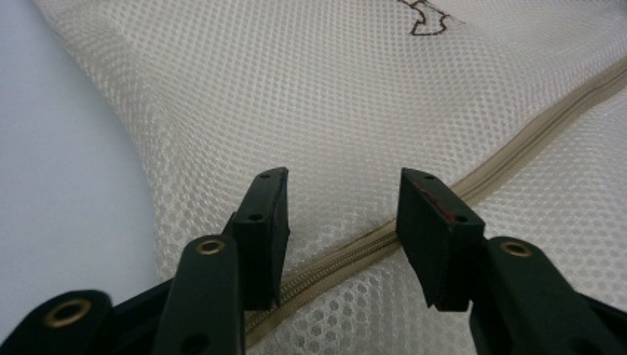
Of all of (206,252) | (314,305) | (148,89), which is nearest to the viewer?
(206,252)

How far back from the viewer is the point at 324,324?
9.0 centimetres

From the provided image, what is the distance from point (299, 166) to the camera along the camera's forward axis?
0.144 metres

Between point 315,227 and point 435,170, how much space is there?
0.208ft

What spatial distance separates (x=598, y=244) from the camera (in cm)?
10.8

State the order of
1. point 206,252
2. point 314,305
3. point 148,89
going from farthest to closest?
point 148,89 → point 314,305 → point 206,252

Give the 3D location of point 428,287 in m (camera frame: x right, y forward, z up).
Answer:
(0.029, 0.081, -0.028)

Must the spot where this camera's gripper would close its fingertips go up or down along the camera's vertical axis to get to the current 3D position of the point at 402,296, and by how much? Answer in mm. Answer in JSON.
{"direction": "down", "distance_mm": 28}

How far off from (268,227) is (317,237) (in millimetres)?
35

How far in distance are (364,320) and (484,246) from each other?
0.135 feet

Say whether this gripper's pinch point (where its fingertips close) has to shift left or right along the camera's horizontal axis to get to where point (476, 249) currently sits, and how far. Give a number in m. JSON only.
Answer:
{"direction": "right", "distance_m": 0.027}

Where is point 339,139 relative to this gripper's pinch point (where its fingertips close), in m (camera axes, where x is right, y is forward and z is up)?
(0.003, 0.047, 0.026)

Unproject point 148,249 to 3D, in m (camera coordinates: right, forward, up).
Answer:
(-0.056, 0.109, -0.024)

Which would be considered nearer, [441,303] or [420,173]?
[441,303]

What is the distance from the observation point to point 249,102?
0.164 meters

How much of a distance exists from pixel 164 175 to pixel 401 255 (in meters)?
0.084

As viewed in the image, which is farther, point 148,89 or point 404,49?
point 404,49

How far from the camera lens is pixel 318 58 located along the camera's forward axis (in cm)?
18.8

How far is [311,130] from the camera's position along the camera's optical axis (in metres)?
0.162

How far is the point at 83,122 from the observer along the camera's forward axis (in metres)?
0.148

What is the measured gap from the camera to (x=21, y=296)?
0.340 ft

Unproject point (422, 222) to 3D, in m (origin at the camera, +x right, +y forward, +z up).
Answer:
(0.029, 0.085, -0.012)

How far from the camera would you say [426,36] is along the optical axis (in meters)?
0.196

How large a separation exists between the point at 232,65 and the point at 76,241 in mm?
109

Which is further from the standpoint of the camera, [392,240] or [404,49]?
[404,49]

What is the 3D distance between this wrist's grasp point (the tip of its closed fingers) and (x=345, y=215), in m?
0.007

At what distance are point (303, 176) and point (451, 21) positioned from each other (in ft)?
0.491
